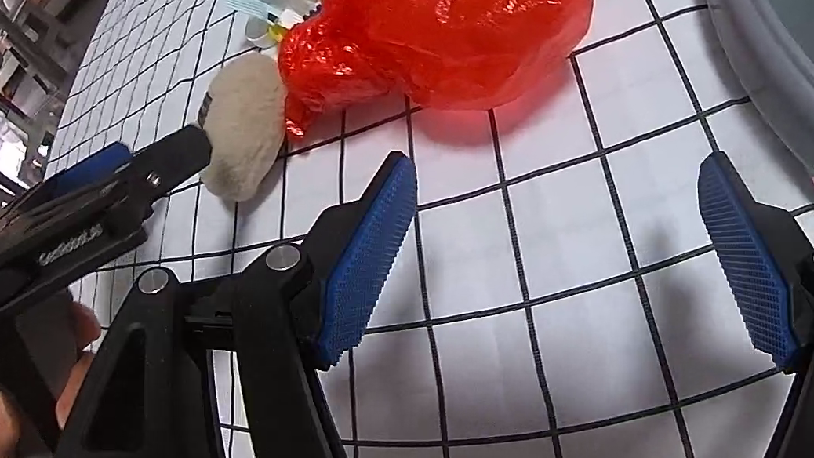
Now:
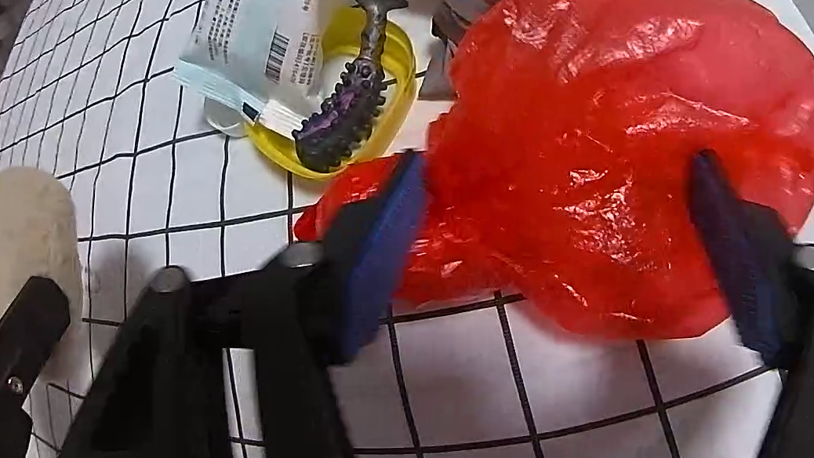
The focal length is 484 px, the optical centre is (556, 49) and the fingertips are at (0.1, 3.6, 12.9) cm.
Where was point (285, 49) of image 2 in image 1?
out of view
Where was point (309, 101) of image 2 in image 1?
[309, 4]
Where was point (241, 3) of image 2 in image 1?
out of view
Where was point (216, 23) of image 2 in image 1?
out of view
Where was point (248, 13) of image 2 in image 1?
out of view
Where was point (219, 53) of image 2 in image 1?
out of view
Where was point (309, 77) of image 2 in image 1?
out of view
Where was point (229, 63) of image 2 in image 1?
out of view
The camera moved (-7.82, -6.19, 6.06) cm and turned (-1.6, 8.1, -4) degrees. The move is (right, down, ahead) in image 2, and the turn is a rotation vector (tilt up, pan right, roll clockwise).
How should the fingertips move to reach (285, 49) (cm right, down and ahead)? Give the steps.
In image 1: out of view, so can't triangulate
Depth by eye ≈ 15.1 cm
Right of the camera ≈ -9.5 cm
Down from the camera ≈ 0.0 cm
From the fingertips = (right, down, depth) − fingertips = (-9.5, 0.0, 15.1) − (0.1, 3.6, 12.9) = (-9.6, -3.6, 2.2) cm
If I closed now, would that point be between the fingertips? no
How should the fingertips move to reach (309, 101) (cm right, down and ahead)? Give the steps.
In image 1: (309, 4)
Lens distortion: too large to triangulate
Depth by eye ≈ 16.2 cm
Right of the camera ≈ -9.2 cm
Down from the camera ≈ 1.9 cm
From the fingertips = (right, down, depth) − fingertips = (-9.2, 1.9, 16.2) − (0.1, 3.6, 12.9) = (-9.3, -1.7, 3.3) cm
If I closed now, would that point be between the fingertips? no
